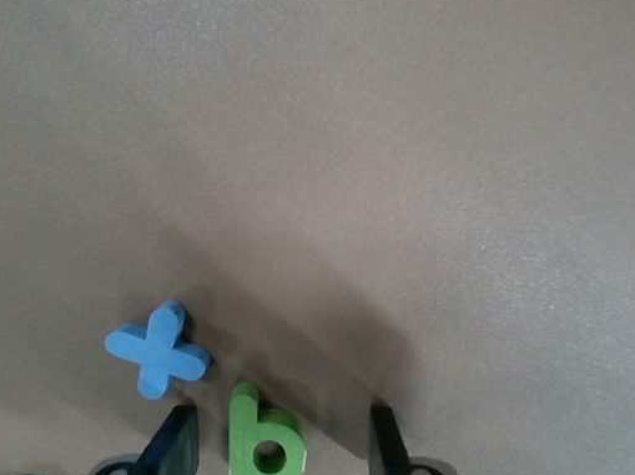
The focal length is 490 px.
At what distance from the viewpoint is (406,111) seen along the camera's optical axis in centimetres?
13.1

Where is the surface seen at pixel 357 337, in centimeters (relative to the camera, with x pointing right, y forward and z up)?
(1.2, 14.3, -3.0)

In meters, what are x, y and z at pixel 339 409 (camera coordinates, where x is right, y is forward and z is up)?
(0.007, 0.147, -0.054)

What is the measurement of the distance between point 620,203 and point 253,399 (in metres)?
0.117

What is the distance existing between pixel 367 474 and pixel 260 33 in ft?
0.443

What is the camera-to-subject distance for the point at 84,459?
0.152 meters

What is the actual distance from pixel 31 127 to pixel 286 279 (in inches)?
3.24

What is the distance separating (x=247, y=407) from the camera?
139mm

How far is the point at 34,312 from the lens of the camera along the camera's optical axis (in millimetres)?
143

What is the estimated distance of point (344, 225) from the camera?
13.7cm

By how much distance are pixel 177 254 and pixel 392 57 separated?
0.080 metres

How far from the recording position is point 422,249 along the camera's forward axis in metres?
0.138

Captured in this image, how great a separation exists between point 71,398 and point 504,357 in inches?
5.30

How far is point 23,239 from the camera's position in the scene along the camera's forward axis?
0.457 ft

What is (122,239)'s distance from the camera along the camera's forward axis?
139 mm

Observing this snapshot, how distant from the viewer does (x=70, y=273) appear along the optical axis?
0.462 feet

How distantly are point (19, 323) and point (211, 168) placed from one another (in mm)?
77

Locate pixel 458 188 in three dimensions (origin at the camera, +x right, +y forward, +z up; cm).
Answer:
(3.9, 13.5, 1.3)
